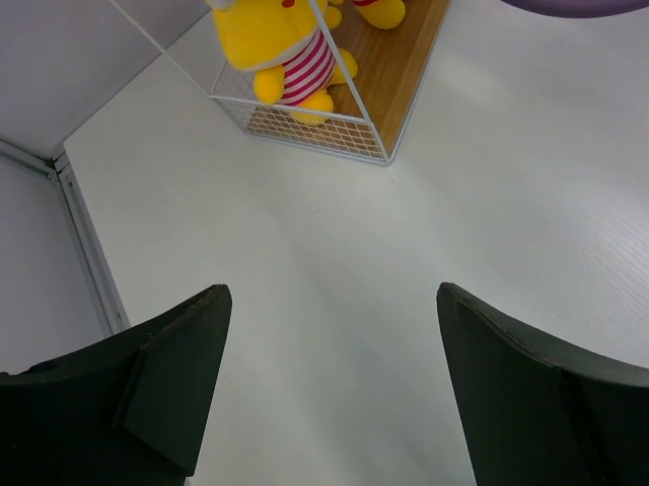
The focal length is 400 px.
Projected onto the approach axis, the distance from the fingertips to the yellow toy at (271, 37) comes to 27 centimeters.
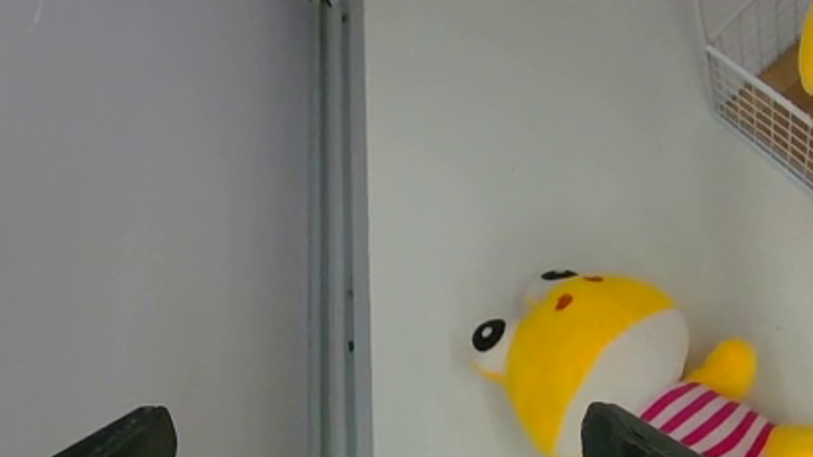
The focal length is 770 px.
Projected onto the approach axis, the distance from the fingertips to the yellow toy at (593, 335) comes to 18 centimeters.
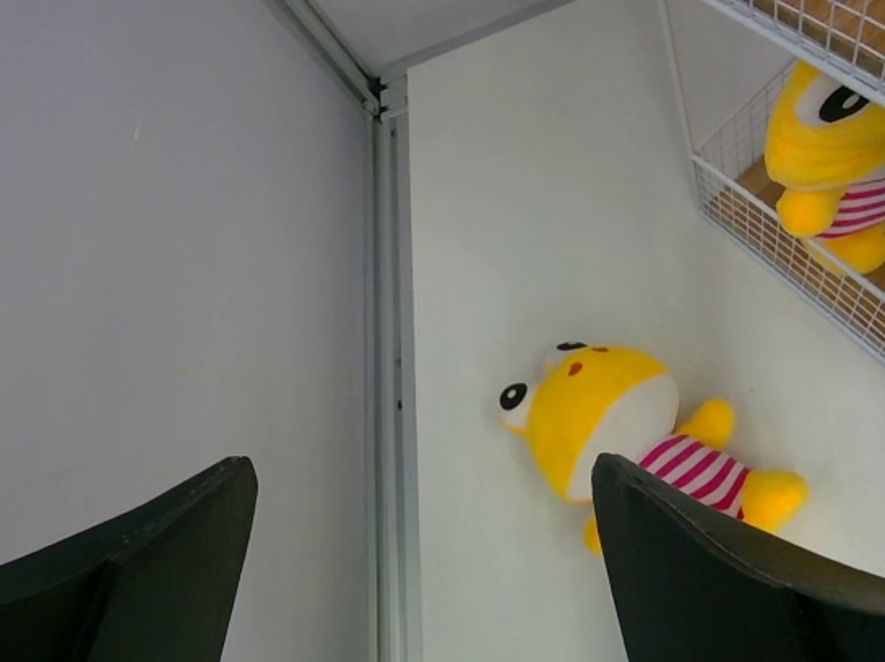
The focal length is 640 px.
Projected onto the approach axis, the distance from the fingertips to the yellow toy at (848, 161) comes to 22 centimeters.
